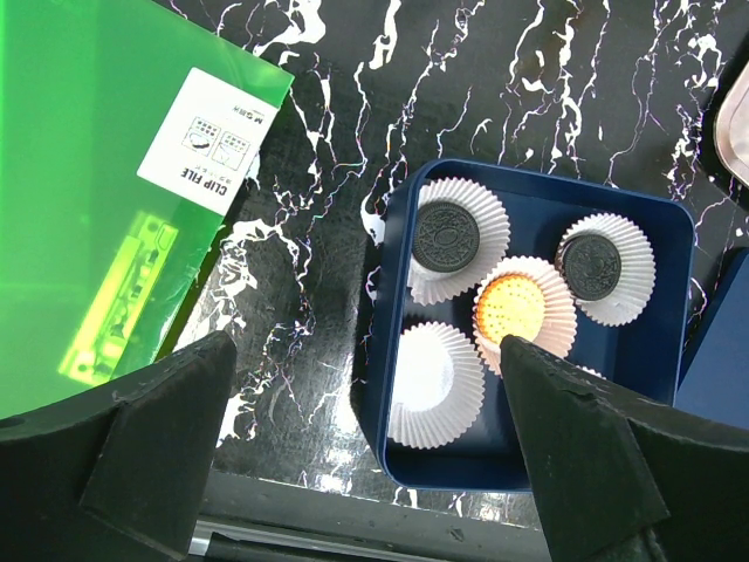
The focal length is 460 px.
> If paper is unrolled rightward across the image from beyond both, which of the black cookie @ (446, 242) or the blue lid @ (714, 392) vanishes under it first?
The black cookie.
> Where should a robot be, right or left of the blue lid, to pull it away from the side edge of the picture it's nearest?
Left.
> In top-left-origin pixel coordinates, would checking whether the y of the orange cookie @ (510, 307) is below the y of the blue lid numerically return true?
Yes.
> In a NumPy image array indexed as img[row, col] with row 0 at the top, is the row index of the orange cookie @ (510, 307) smaller than that of the blue lid?
Yes.
